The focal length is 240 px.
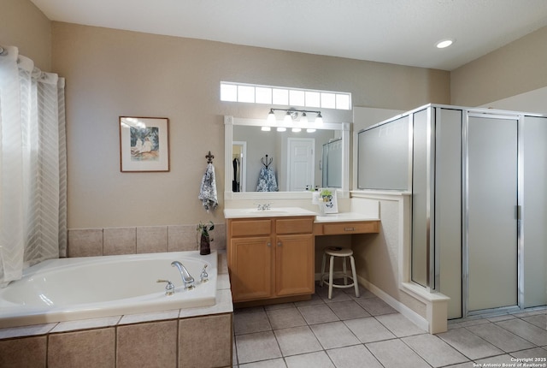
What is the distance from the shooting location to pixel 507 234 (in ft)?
7.18

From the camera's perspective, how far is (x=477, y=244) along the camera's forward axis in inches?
83.6

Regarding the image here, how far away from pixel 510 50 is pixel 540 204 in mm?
1698

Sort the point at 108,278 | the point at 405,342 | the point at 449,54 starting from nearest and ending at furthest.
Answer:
the point at 405,342, the point at 108,278, the point at 449,54

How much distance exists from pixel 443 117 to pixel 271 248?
1.86m

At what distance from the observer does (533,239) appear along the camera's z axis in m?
2.23

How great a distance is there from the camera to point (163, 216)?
2.57 m

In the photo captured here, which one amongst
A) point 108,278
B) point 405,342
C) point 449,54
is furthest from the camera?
point 449,54

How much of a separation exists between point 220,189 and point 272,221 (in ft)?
2.48

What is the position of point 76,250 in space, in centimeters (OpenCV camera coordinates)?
(-194, 65, 238)

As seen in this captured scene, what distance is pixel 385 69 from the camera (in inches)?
123

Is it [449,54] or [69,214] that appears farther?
[449,54]

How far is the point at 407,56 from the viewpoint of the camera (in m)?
2.95

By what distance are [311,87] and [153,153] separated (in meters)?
1.95

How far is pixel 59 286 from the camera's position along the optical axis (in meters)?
1.94

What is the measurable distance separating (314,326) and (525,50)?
347 cm

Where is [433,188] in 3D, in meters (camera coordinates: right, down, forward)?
(1.31, 0.04, 1.99)

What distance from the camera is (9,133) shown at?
1.77m

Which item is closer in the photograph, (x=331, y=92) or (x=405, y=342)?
(x=405, y=342)

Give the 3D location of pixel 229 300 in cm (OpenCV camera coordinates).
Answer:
(-29, 76, 157)

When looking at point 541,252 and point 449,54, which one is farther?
point 449,54

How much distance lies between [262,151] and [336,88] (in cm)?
122

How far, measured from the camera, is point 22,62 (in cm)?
186
